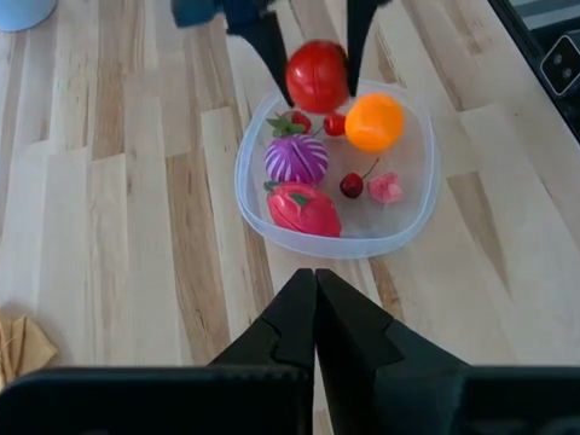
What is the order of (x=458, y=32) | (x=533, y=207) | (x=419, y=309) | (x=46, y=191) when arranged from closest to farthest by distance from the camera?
1. (x=419, y=309)
2. (x=533, y=207)
3. (x=46, y=191)
4. (x=458, y=32)

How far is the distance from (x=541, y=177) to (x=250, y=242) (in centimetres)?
27.8

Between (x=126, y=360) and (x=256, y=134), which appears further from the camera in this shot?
(x=256, y=134)

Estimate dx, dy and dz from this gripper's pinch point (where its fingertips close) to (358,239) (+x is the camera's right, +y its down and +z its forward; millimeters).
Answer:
(49, -1, 225)

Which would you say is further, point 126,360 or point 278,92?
point 278,92

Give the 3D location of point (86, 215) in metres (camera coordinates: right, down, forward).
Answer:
(-0.208, -0.002, 0.394)

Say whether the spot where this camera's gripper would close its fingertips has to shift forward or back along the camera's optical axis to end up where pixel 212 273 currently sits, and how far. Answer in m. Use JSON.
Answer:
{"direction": "forward", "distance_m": 0.248}

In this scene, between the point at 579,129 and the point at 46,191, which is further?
the point at 46,191

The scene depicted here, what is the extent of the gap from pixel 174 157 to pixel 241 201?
0.093m

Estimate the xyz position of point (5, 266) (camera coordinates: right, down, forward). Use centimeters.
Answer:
(-28.2, 4.9, 38.0)

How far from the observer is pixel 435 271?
0.338 m

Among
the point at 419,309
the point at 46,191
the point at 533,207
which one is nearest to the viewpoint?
the point at 419,309

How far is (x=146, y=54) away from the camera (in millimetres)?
480

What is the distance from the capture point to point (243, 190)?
0.388 meters

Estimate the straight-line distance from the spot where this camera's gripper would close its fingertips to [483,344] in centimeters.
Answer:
26.2

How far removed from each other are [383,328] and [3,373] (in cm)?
38.3

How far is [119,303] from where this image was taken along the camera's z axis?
35.4cm

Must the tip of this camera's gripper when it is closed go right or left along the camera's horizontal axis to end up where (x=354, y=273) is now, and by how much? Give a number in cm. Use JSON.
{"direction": "right", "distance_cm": 4.8}

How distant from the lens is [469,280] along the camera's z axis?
0.332 m

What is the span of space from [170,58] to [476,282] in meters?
0.416

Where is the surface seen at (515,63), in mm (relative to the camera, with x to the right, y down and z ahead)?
(242, -166, 421)

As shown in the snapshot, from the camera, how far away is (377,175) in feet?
1.238

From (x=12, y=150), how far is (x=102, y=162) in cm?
11.6

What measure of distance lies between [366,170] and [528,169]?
15.0 cm

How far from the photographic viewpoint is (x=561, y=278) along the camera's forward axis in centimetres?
32.6

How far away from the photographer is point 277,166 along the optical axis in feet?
1.161

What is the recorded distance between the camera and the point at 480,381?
3.5 cm
